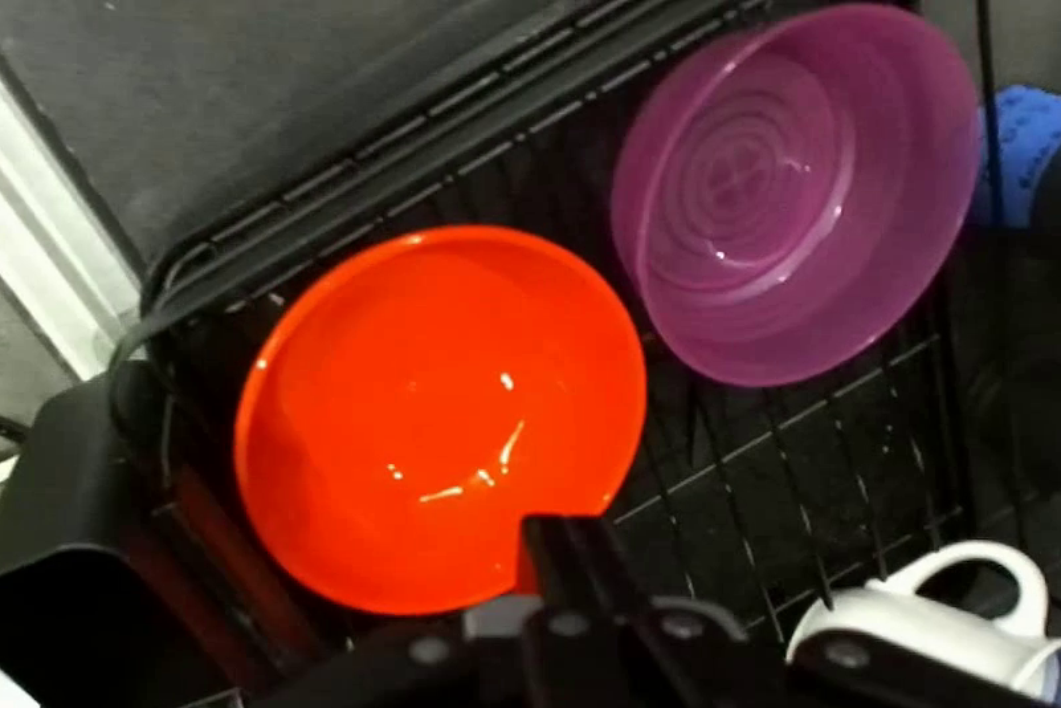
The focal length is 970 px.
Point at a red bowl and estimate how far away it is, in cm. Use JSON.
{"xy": [443, 419], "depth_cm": 37.0}
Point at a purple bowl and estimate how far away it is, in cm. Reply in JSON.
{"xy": [791, 194], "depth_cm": 35.8}
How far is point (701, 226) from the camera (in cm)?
35.5
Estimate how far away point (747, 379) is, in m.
0.332
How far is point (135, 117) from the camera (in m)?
0.338
